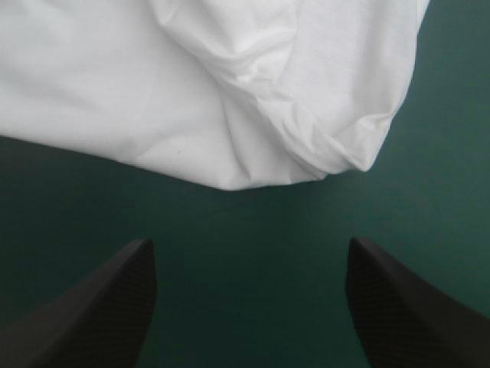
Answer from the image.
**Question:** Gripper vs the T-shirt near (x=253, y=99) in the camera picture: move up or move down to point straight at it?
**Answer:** up

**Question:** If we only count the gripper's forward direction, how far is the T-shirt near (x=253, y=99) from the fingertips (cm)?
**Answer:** about 12.3 cm

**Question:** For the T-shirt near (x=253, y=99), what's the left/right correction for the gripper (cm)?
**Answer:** right: 0.4 cm

